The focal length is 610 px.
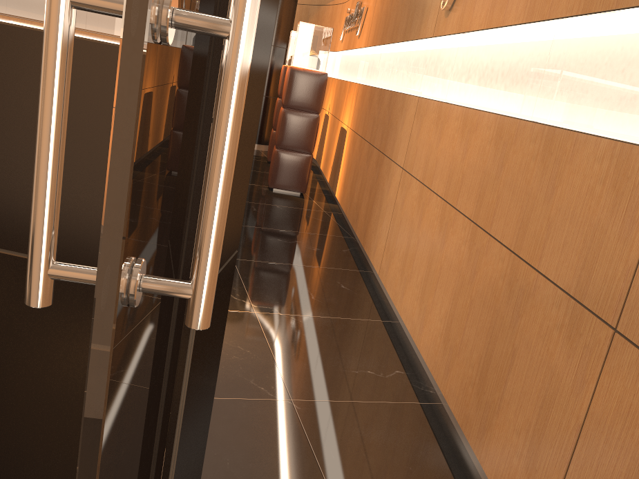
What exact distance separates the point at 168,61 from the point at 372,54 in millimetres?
6170

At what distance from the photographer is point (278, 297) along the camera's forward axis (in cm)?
410

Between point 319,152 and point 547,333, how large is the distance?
7.94m

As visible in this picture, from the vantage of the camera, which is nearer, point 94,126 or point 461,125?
point 94,126

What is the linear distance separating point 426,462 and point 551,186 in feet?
4.11

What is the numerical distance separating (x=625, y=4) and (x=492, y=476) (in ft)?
5.67

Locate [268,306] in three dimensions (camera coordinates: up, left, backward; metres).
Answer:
(-0.43, 0.33, -3.92)

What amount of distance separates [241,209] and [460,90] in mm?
2134

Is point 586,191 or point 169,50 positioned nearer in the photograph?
point 169,50

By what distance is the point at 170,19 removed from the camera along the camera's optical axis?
507 mm

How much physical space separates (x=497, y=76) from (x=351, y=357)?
5.46 ft

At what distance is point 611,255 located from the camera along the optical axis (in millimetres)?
1828

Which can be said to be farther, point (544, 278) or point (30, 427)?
point (544, 278)

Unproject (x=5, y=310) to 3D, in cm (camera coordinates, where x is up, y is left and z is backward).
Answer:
(-17, 77, -149)

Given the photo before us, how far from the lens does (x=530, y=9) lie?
8.80 feet

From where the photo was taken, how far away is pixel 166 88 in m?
0.59

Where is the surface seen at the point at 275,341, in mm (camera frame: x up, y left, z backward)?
(-575, 244, -3432)

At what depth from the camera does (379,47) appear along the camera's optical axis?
241 inches

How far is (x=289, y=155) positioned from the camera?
24.2ft

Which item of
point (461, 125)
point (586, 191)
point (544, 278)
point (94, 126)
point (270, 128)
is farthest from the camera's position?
point (270, 128)

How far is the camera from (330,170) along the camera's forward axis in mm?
8197

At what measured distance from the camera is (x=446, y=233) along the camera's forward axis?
3287 millimetres

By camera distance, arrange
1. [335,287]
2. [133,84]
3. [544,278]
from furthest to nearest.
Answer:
[335,287], [544,278], [133,84]
